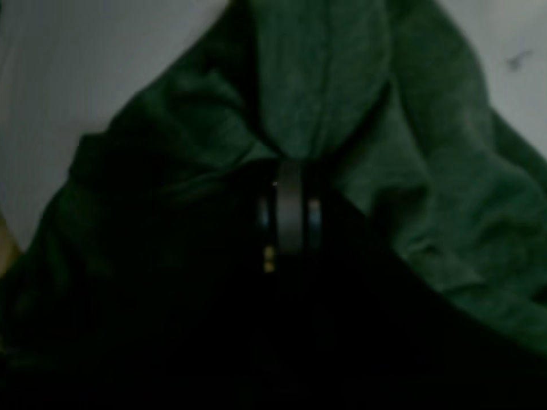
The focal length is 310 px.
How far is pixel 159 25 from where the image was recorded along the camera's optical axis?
19.2cm

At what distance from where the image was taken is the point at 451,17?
108 millimetres

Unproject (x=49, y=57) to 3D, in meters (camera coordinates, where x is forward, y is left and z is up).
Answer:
(0.249, 0.168, 0.112)

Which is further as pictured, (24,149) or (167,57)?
(24,149)

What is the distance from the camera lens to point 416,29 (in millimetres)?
112

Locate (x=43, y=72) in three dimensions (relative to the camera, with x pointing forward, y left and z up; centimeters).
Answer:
(25.2, 17.5, 10.1)

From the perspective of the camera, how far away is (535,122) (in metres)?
0.093

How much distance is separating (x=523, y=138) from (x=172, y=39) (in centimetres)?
18.1

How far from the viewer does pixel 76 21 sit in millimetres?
231

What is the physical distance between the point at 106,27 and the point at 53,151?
96mm

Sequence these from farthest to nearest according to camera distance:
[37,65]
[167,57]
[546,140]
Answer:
[37,65]
[167,57]
[546,140]

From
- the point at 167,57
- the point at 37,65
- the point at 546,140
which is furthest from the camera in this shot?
the point at 37,65

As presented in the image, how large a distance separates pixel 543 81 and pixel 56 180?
11.15 inches

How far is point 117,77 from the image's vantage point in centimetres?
20.7

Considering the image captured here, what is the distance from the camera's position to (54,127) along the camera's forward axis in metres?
0.241

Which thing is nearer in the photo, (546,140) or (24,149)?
(546,140)

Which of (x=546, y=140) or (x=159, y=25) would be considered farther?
(x=159, y=25)

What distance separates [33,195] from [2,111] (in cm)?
9.5

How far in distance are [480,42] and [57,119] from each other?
0.877ft

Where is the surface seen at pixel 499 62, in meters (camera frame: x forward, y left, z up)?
(0.099, -0.077, 0.048)

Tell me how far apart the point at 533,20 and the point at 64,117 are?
27.3 centimetres

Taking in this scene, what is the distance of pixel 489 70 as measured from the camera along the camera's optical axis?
0.101 m

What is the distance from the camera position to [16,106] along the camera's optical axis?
27.4 centimetres
